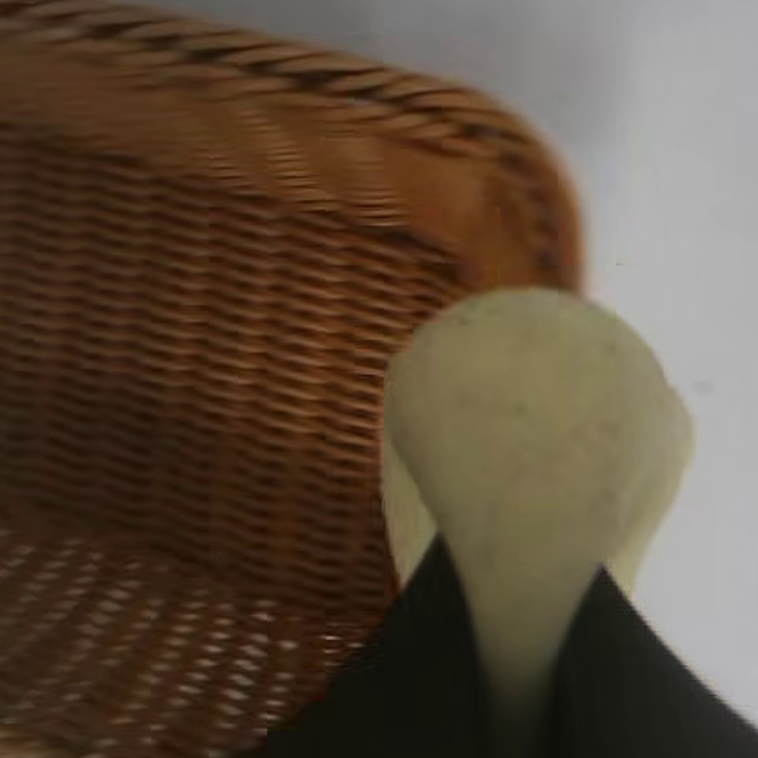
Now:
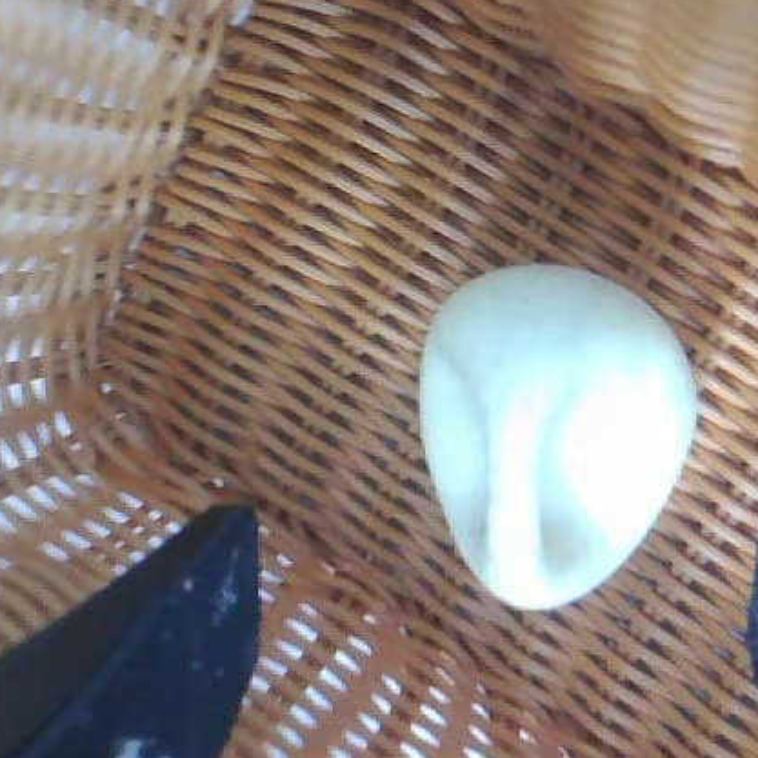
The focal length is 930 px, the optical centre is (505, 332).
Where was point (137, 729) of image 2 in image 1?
on the gripper
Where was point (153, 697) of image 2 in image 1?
on the gripper
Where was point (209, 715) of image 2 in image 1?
on the gripper
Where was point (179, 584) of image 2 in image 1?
on the gripper
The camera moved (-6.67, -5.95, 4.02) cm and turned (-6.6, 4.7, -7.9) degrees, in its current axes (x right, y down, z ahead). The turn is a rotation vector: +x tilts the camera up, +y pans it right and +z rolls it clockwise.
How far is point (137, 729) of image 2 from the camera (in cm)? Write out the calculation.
Match in image 1: it moves with the camera, so can't triangulate
Depth ≈ 8.5 cm
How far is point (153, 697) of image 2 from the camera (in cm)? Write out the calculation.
Match in image 1: it moves with the camera, so can't triangulate
Depth ≈ 8.8 cm
